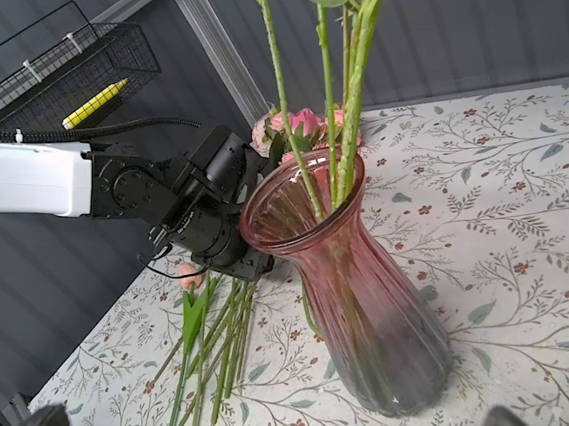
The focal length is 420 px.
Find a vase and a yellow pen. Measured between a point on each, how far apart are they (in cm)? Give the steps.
Vase: at (377, 323), depth ≈ 31.7 cm
Yellow pen: at (110, 89), depth ≈ 66.3 cm
Gap in the image plane ≈ 41.4 cm
Depth gap = 66.3 - 31.7 = 34.6 cm
Distance = sqrt(gap in the image plane^2 + depth gap^2) = sqrt(41.4^2 + 34.6^2) = 54.0 cm
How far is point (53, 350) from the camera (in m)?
0.77
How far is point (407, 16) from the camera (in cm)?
68.7
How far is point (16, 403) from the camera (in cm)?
70.9
